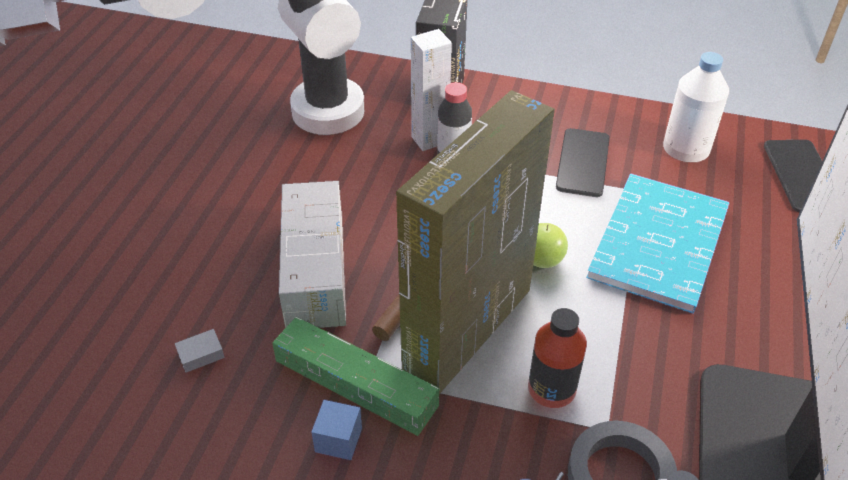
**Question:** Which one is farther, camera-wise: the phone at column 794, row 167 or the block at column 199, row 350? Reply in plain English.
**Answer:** When the phone at column 794, row 167 and the block at column 199, row 350 are compared by camera distance, the farther is the phone.

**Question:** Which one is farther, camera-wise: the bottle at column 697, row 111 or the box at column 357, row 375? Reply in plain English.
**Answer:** When the bottle at column 697, row 111 and the box at column 357, row 375 are compared by camera distance, the farther is the bottle.

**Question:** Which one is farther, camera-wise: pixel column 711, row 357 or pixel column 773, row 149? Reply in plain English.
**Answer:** When pixel column 711, row 357 and pixel column 773, row 149 are compared by camera distance, the farther is pixel column 773, row 149.

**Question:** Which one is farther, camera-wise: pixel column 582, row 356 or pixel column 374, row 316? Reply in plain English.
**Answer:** When pixel column 582, row 356 and pixel column 374, row 316 are compared by camera distance, the farther is pixel column 374, row 316.

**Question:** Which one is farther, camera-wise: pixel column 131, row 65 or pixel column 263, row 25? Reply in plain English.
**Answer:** When pixel column 131, row 65 and pixel column 263, row 25 are compared by camera distance, the farther is pixel column 263, row 25.

